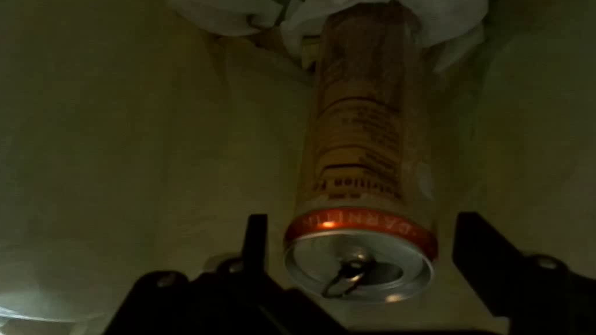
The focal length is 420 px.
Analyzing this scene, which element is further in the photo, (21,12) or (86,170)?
(86,170)

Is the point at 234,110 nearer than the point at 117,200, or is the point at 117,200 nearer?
the point at 117,200

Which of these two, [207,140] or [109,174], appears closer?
[109,174]

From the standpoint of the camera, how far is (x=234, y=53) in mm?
255

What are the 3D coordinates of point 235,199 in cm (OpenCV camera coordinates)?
(-2.9, 1.5, 19.7)

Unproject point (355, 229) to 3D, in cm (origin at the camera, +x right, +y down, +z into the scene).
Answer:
(1.8, 1.9, 13.2)

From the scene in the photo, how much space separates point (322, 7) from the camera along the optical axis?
21.7 centimetres

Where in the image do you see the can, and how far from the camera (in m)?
(362,148), 0.149 m

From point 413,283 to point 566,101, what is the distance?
0.108 metres

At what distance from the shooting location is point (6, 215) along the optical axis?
0.450 feet

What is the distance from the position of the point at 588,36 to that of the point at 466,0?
0.056 m

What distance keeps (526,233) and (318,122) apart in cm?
10.1

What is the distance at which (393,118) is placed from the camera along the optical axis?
0.530 ft

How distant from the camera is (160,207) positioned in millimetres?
186

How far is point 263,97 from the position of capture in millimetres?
240

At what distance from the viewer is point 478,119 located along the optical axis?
8.77 inches

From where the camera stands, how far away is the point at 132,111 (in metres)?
0.196

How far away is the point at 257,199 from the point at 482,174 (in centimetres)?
11.1
